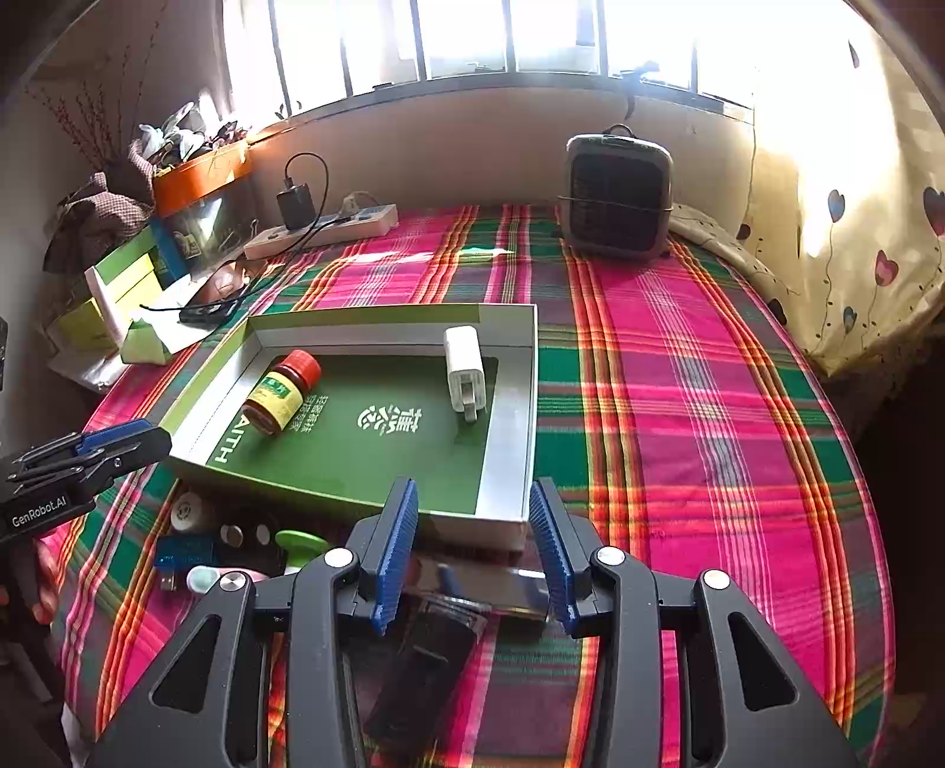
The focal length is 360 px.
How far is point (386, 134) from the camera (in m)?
0.475
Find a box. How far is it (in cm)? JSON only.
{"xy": [378, 417], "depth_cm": 22.0}
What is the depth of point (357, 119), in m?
0.463
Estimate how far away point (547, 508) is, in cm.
9.9
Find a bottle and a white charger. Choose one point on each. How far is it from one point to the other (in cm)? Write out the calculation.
Bottle: at (270, 406), depth ≈ 20.1 cm
White charger: at (460, 342), depth ≈ 20.7 cm
Gap across the image ≈ 12.4 cm
Depth gap = 20.7 - 20.1 = 0.6 cm
Straight-line distance = √(gap across the image² + depth gap²) = √(12.4² + 0.6²) = 12.4 cm
